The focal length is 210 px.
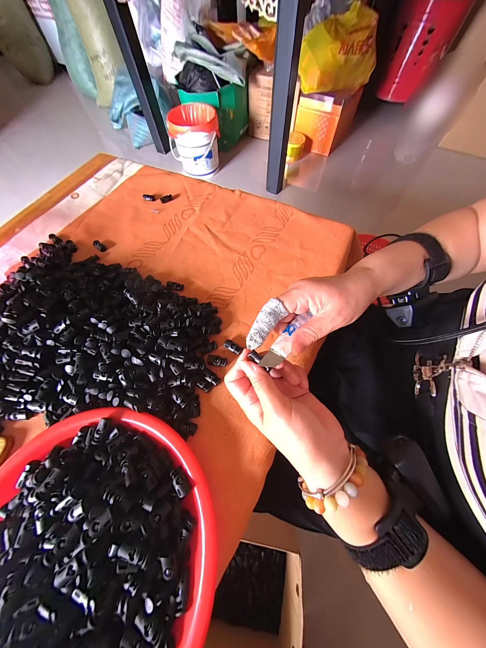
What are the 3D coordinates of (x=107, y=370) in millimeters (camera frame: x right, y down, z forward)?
(-176, 61, 267)

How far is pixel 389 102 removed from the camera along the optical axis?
57.85 inches

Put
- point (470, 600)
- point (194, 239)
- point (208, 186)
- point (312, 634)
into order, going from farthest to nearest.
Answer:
point (312, 634), point (208, 186), point (194, 239), point (470, 600)

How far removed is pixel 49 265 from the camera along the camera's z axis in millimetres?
340

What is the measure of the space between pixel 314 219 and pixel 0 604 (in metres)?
0.61

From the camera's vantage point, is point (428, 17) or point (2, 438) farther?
point (428, 17)

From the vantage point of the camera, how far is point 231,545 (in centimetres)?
21.7

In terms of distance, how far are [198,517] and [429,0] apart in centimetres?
242.5

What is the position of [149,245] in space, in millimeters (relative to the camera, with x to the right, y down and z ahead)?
(-180, -152, 397)

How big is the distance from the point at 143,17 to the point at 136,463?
2183 millimetres

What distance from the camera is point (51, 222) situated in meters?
0.43

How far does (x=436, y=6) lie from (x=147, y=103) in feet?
5.52

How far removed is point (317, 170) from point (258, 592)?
6.736 feet

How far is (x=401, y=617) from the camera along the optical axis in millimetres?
157

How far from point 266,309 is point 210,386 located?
0.448 ft

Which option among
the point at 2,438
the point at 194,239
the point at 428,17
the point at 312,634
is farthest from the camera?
the point at 428,17

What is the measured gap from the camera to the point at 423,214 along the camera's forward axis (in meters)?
1.50

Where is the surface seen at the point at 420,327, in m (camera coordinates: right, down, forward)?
(0.245, 0.005, 0.283)

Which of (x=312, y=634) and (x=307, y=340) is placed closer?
(x=307, y=340)

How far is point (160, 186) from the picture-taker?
18.32 inches

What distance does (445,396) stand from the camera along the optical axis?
0.657 ft

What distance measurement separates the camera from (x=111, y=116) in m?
1.41

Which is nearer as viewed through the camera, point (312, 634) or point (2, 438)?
point (2, 438)
